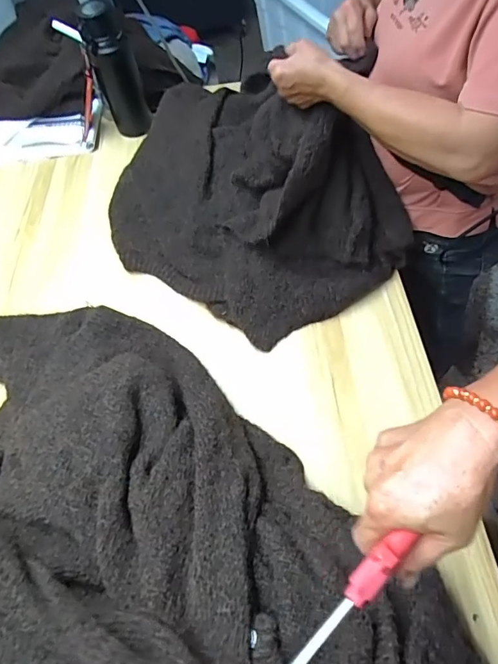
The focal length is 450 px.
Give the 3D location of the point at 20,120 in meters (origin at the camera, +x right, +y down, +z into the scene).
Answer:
(-0.496, -0.462, 0.980)

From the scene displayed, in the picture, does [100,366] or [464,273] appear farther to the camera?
[464,273]

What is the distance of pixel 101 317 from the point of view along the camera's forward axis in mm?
688

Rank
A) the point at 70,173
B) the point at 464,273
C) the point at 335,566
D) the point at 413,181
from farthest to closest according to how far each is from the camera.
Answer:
the point at 70,173
the point at 464,273
the point at 413,181
the point at 335,566

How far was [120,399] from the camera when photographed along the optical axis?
549 mm

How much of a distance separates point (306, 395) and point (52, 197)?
0.653m

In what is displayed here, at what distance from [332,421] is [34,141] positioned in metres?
0.863

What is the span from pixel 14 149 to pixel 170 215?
47.1 cm

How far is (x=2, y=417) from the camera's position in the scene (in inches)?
24.82

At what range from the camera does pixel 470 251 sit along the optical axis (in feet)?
2.490

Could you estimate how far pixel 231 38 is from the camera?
7.670 ft

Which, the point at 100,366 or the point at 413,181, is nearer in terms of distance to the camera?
the point at 100,366

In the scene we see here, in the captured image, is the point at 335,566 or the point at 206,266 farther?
the point at 206,266

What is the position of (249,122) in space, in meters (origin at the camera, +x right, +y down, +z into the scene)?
(0.000, -0.357, 0.744)

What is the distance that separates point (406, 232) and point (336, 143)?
0.186 meters

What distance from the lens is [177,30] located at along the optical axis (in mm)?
1248

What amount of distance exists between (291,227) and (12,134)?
719 mm

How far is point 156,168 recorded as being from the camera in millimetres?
746

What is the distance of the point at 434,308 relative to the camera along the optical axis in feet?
2.908

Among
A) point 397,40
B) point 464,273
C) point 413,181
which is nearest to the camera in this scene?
point 397,40

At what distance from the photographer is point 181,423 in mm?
558

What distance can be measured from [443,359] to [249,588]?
1.105 m

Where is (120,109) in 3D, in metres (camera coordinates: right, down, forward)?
(-0.265, -0.459, 0.915)
